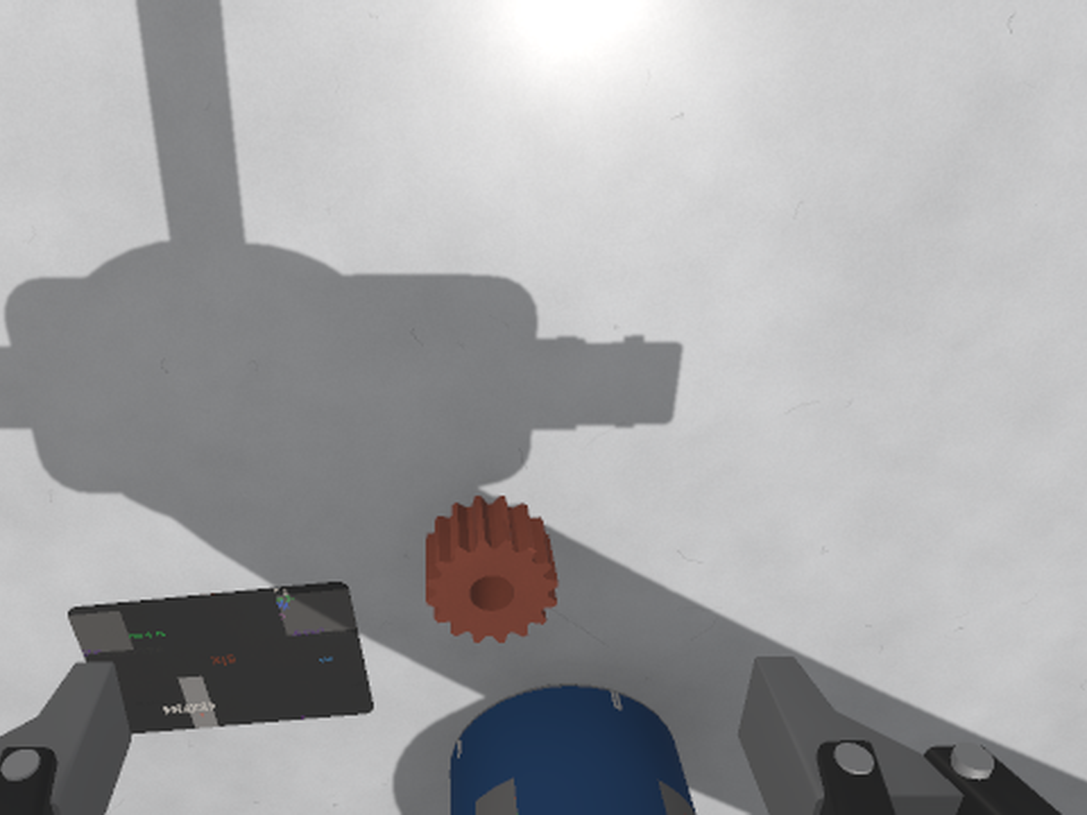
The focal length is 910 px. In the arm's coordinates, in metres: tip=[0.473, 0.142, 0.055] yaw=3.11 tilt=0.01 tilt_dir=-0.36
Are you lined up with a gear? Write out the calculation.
Gear: pixel (481, 553)
Spot straight below the gripper: (431, 378)
Gap right in the picture ≈ 0.012 m
Gap up in the picture ≈ -0.041 m
Picture right, in the arm's axes = (cos(yaw), sin(yaw)) = (cos(3.11), sin(3.11)) = (-1.000, 0.032)
Picture up, in the arm's axes = (-sin(yaw), cos(yaw)) = (-0.032, -1.000)
Move = gap right × picture right + gap up × picture up = 0.012 × (-1.000, 0.032) + (-0.041) × (-0.032, -1.000) = (-0.011, 0.041) m
New position = tip + move = (0.473, 0.142) + (-0.011, 0.041) = (0.462, 0.183) m
Distance to move = √((-0.011)² + 0.041²) = 0.042 m
Lined up (within 0.02 m)? 0.042 ≥ 0.02, so no
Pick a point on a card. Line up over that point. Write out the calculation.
Card: pixel (232, 657)
Spot straight below the gripper: (431, 378)
Gap right in the picture ≈ -0.062 m
Gap up in the picture ≈ -0.096 m
Picture right, in the arm's axes = (cos(yaw), sin(yaw)) = (cos(3.11), sin(3.11)) = (-1.000, 0.032)
Picture up, in the arm's axes = (-sin(yaw), cos(yaw)) = (-0.032, -1.000)
Move = gap right × picture right + gap up × picture up = -0.062 × (-1.000, 0.032) + (-0.096) × (-0.032, -1.000) = (0.065, 0.094) m
New position = tip + move = (0.473, 0.142) + (0.065, 0.094) = (0.538, 0.236) m
Distance to move = √(0.065² + 0.094²) = 0.114 m
Lined up before moving (within 0.02 m)? 0.114 ≥ 0.02, so no
